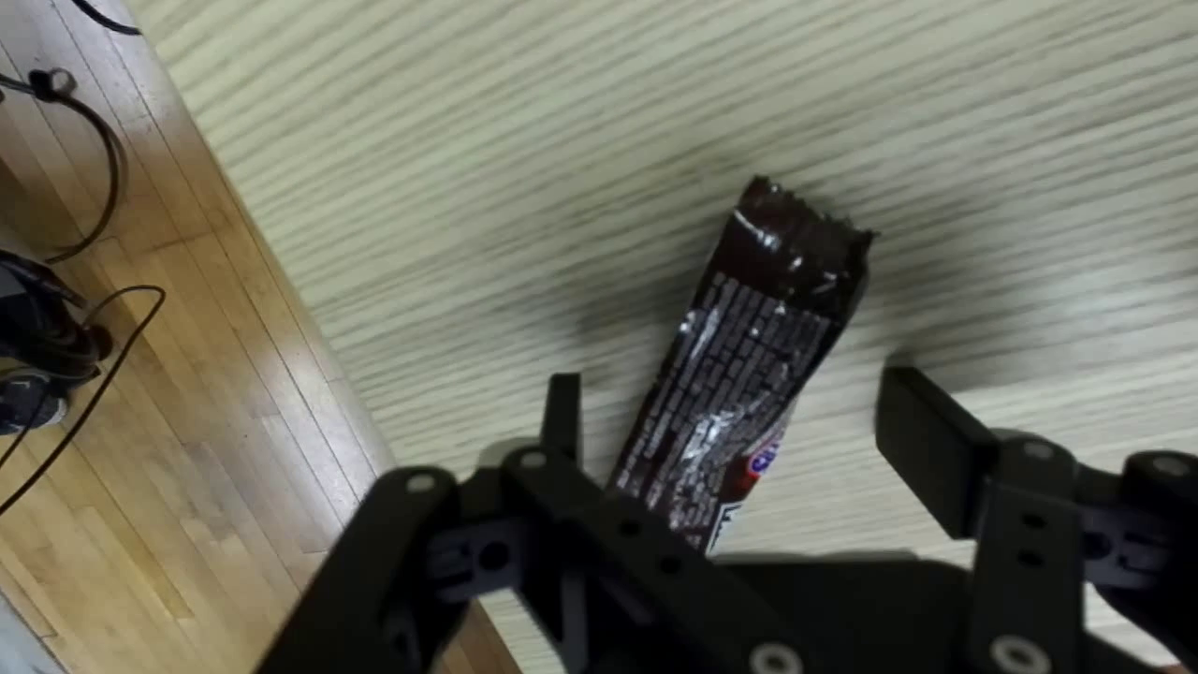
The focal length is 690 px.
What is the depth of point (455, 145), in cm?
15.6
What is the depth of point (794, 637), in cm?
7.4
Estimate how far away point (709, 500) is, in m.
0.156
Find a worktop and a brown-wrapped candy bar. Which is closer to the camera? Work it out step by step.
Worktop: at (421, 235), depth ~ 16.8 cm
Brown-wrapped candy bar: at (736, 374), depth ~ 14.3 cm
Depths: 14.3 < 16.8
Closer to the camera: brown-wrapped candy bar
